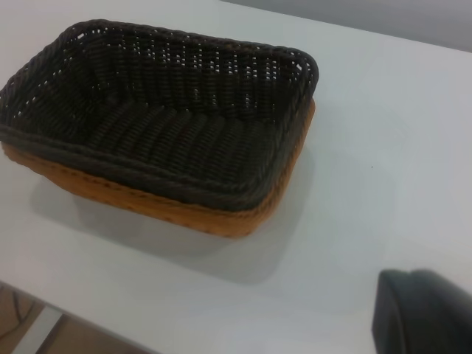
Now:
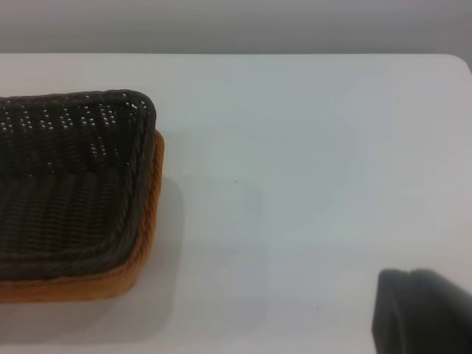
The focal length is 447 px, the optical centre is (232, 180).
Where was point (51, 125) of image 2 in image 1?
[218, 68]
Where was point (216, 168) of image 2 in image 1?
[358, 148]
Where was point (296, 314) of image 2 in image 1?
hidden
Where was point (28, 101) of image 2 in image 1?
[205, 40]
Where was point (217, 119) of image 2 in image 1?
[372, 99]
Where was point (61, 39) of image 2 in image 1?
out of view
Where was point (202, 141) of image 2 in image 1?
[350, 118]
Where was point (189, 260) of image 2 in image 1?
[307, 227]
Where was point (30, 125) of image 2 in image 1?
[200, 63]
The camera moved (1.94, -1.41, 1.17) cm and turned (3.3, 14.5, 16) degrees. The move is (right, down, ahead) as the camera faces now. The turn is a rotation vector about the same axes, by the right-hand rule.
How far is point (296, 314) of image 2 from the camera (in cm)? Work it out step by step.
Same point in image 1: hidden, so can't triangulate
Depth ≈ 43.4 cm
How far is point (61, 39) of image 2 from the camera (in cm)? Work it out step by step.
Same point in image 1: out of view, so can't triangulate
Depth ≈ 75.5 cm
